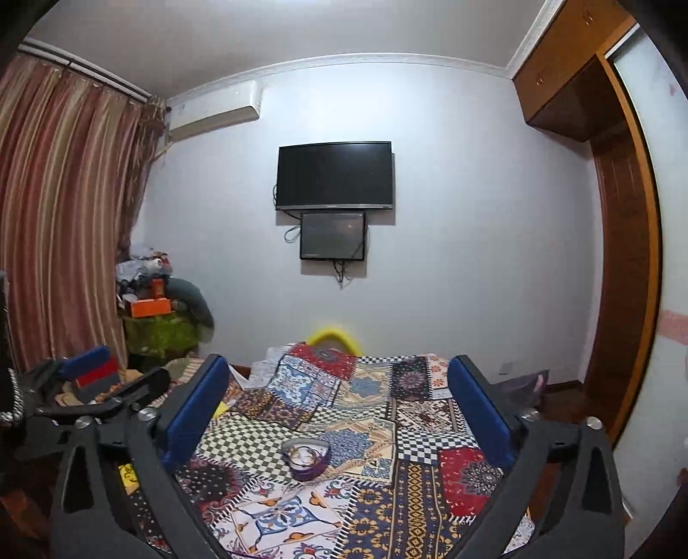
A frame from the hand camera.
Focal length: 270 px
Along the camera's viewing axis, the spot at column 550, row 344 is 1.44 metres out.
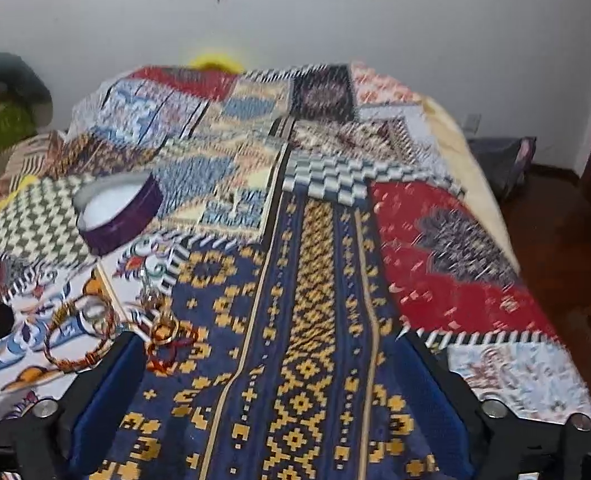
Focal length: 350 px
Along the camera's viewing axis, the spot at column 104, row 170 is 0.46 metres out.
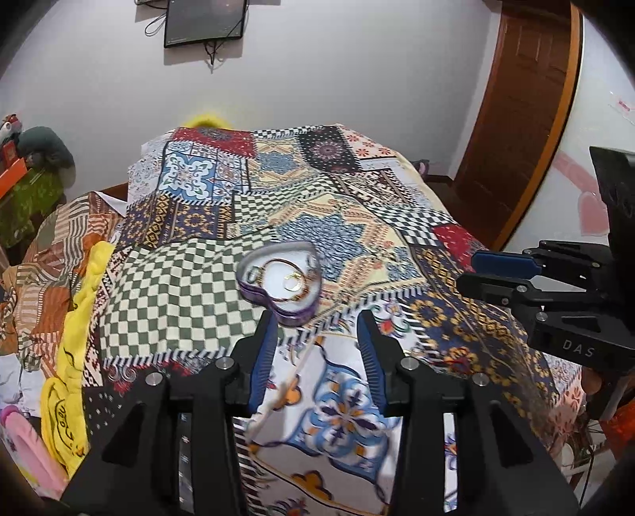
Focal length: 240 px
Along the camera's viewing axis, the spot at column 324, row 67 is 1.08 metres out.
